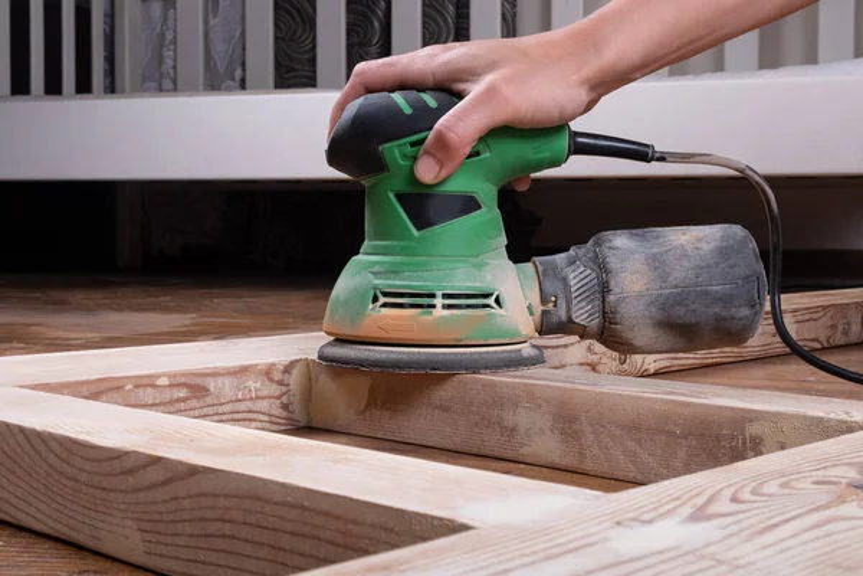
The length of the sander base plate at (x=430, y=356) is about 0.125 m.
The span of the green plastic housing at (x=442, y=255) from edge to edge is 0.123 m.
From the viewpoint of this photo, the sander base plate at (x=430, y=356) is 0.987 m away.
